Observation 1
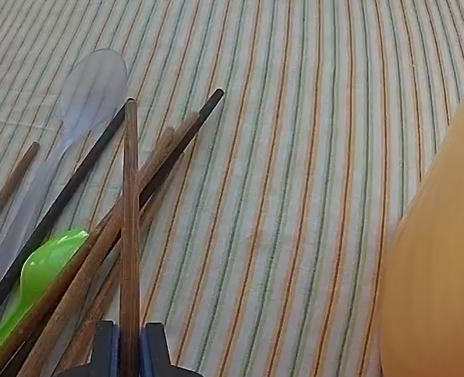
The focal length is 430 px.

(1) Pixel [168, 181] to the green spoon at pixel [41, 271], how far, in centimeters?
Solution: Approximately 7.1cm
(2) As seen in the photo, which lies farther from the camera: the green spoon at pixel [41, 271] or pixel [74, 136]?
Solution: Pixel [74, 136]
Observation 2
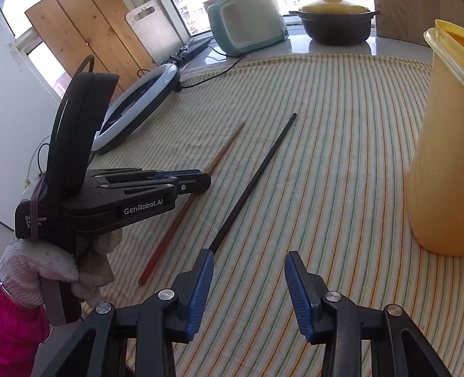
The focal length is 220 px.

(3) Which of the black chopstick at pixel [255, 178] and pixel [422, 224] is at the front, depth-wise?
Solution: Pixel [422, 224]
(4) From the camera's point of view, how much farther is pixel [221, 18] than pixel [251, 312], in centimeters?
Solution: Approximately 18.1cm
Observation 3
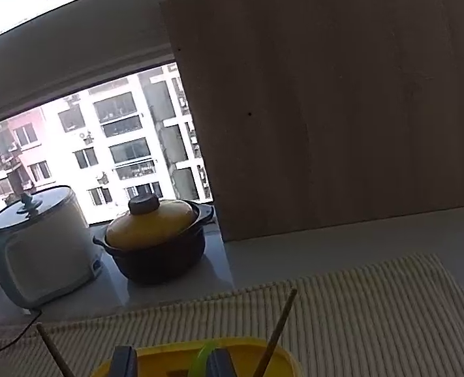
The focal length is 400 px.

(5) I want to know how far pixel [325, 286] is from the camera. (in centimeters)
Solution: Approximately 50.3cm
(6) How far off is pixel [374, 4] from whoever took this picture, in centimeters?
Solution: Approximately 54.4cm
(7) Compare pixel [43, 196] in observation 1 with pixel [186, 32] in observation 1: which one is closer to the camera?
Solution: Pixel [43, 196] in observation 1
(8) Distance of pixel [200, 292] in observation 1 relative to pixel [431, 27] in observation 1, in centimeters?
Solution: Approximately 21.6cm
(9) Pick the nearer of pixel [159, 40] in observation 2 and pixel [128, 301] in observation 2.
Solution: Pixel [128, 301] in observation 2
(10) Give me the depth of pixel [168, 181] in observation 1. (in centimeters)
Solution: Approximately 19.7cm
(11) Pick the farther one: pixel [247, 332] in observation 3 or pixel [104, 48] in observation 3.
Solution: Pixel [104, 48] in observation 3
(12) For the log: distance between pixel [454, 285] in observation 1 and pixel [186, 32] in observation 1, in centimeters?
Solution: Approximately 20.5cm
